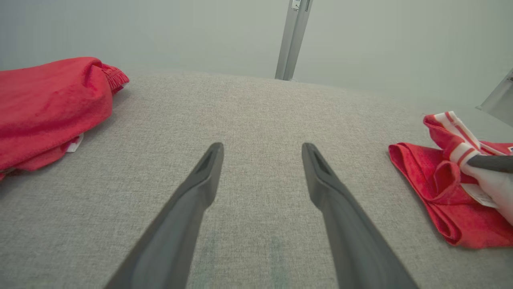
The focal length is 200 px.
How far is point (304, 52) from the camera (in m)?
0.686
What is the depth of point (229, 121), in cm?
25.1
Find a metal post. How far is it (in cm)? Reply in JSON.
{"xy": [294, 35], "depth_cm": 64.8}
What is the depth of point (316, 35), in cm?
65.2
